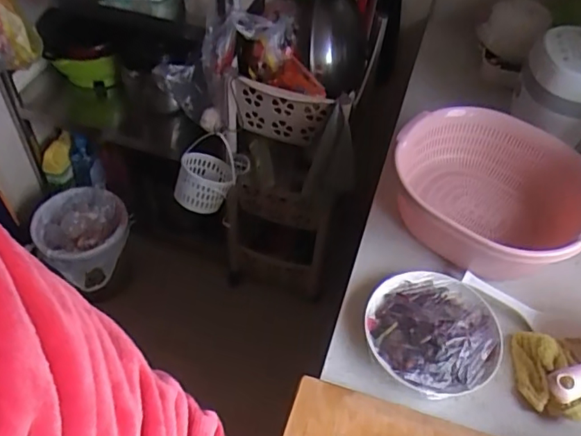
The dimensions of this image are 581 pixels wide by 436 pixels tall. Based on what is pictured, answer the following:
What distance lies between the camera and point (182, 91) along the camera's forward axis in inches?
39.19

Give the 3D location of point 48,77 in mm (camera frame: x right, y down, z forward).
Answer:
(-550, -320, 1230)

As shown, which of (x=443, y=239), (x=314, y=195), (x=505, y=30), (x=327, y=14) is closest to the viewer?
(x=443, y=239)

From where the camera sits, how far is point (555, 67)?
2.470 feet

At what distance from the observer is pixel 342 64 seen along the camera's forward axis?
101.0cm

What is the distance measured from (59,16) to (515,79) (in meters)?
0.83

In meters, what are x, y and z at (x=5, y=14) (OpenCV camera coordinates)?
(-0.522, -0.372, 0.991)

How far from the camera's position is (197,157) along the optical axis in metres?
1.14

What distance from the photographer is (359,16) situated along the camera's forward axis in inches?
36.38

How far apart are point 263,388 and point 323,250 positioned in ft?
1.46

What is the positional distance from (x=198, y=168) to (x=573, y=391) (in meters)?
0.82

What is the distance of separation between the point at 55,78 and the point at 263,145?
508mm

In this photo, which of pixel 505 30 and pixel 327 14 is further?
pixel 327 14

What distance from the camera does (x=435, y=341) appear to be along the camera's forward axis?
0.70m

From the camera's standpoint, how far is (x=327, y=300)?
1.52 m

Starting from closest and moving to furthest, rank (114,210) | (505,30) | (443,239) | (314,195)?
(443,239)
(505,30)
(314,195)
(114,210)

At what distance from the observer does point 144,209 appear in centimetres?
147.8

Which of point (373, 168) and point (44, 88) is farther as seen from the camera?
point (44, 88)

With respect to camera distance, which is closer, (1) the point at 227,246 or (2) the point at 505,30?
(2) the point at 505,30

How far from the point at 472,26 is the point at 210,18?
46.8 cm

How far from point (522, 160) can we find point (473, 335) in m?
0.28

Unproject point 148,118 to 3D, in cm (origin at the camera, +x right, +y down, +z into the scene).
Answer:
(-33.8, -23.8, 128.9)

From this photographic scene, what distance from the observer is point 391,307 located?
0.75 meters
